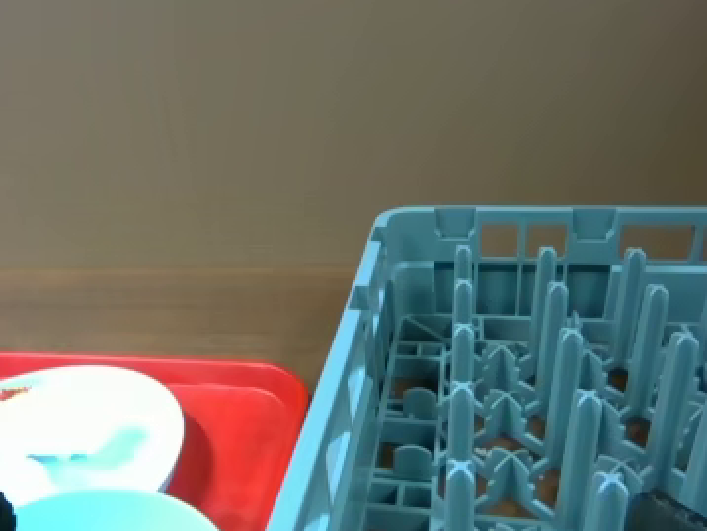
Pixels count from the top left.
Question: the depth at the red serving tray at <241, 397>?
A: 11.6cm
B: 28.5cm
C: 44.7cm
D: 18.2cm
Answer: C

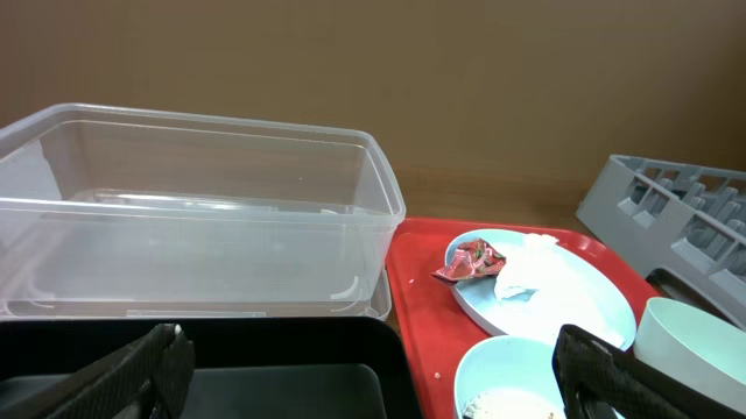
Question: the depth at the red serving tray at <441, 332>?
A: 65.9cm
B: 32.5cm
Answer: B

